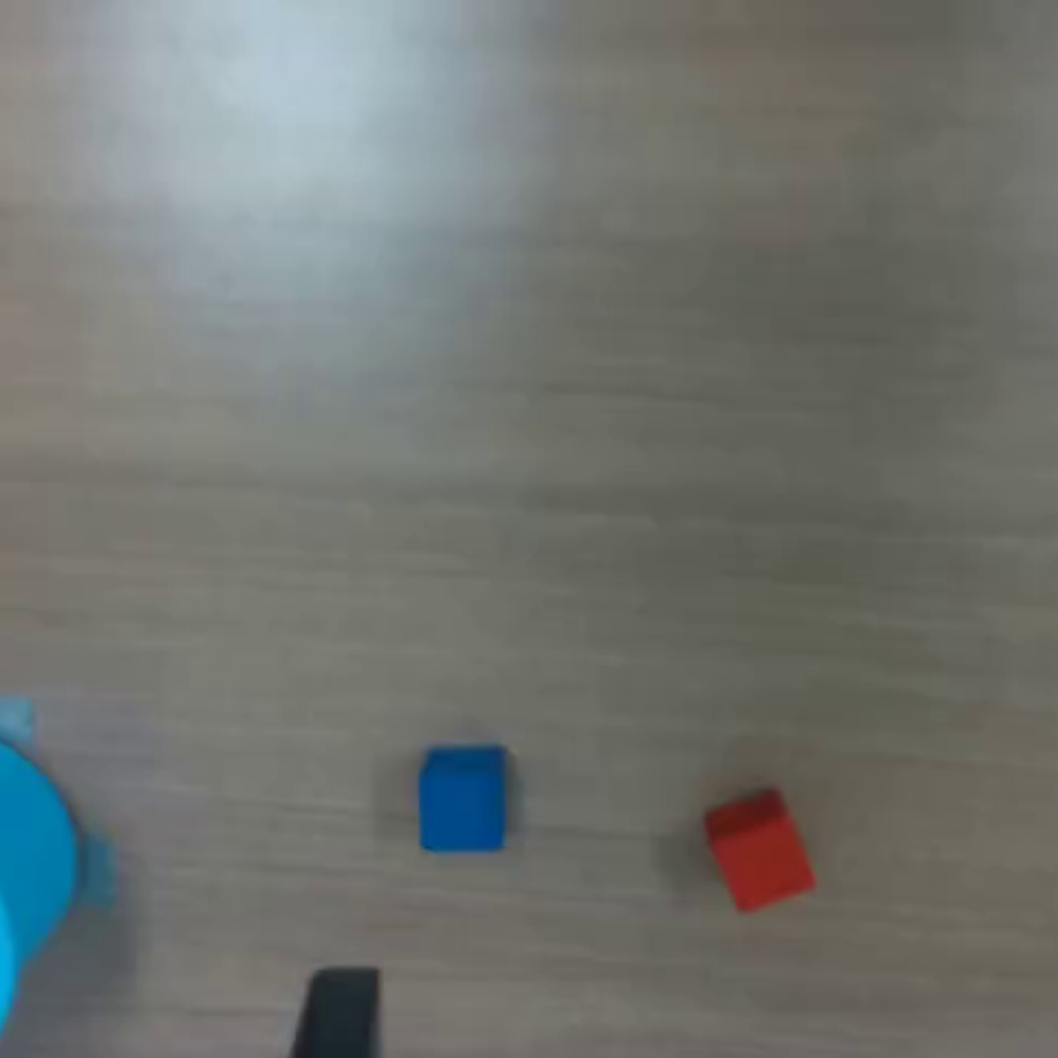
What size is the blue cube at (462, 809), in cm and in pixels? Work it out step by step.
Real size ~ 3.3 cm
Edge pixels: (462, 746), (462, 851)
Apparent size = 851 - 746 = 105 px
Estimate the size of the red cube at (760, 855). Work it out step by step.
Real size ~ 3.2 cm
Edge pixels: (740, 800), (776, 899)
Apparent size = sqrt((776 - 740)**2 + (899 - 800)**2) = 105 px
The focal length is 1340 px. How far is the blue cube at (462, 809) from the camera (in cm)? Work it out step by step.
Depth = focal length * real size / apparent size = 1340 * 3.3 / 105 = 42.1 cm
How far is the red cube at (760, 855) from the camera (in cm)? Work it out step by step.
Depth = focal length * real size / apparent size = 1340 * 3.2 / 105 = 40.8 cm
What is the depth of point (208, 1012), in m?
0.454
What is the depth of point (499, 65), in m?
0.403
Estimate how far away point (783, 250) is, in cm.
40.6
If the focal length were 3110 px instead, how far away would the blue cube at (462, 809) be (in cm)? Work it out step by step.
Depth = focal length * real size / apparent size = 3110 * 3.3 / 105 = 97.7 cm
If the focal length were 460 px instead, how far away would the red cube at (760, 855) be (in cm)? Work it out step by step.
Depth = focal length * real size / apparent size = 460 * 3.2 / 105 = 14.0 cm
